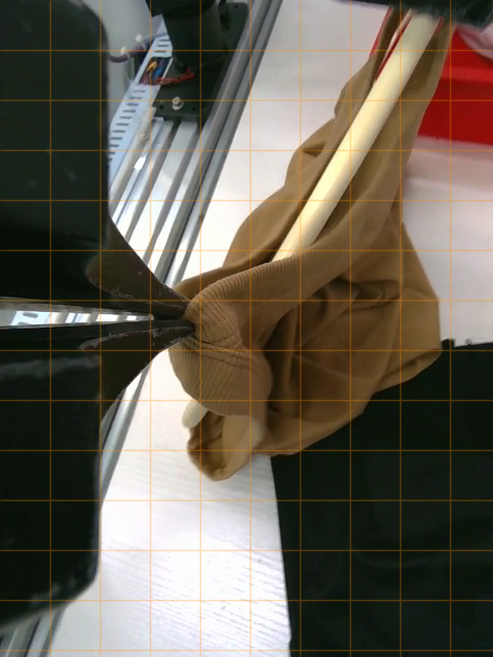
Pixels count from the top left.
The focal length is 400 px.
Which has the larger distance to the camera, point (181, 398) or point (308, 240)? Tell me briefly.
Checking point (181, 398) against point (308, 240), the farther from the camera turns out to be point (181, 398).
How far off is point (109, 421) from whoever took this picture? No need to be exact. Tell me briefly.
Point (109, 421) sits 34 centimetres from the camera.
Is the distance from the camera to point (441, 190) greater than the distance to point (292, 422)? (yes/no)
Yes.
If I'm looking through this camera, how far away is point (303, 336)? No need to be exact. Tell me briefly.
The range from the camera to point (303, 336) is 31 centimetres.
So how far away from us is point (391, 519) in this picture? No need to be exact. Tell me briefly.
The camera is separated from point (391, 519) by 25 centimetres.
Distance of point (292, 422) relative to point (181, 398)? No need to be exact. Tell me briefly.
The distance of point (181, 398) from point (292, 422) is about 10 centimetres.
